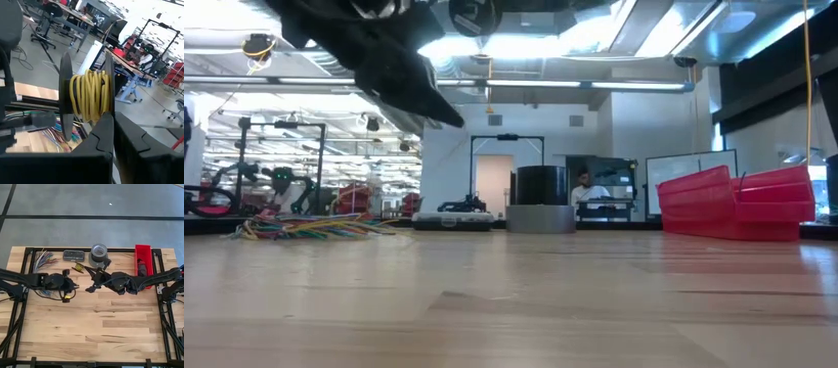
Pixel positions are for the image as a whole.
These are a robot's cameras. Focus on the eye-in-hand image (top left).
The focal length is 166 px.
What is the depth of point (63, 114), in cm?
11.5
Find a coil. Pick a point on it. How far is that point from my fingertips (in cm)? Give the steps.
Where the fingertips would meet: pixel (112, 119), depth ≈ 10.9 cm
Coil: pixel (90, 96), depth ≈ 11.7 cm
Forward = object depth - fingertip depth = 11.7 - 10.9 = 0.8 cm
Right of the fingertips ≈ -1.5 cm
Down from the fingertips ≈ -1.5 cm
Distance = sqrt(forward^2 + right^2 + down^2) = sqrt(0.8^2 + (-1.5)^2 + (-1.5)^2) = 2.3 cm
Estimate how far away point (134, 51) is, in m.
3.527
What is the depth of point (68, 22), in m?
4.116
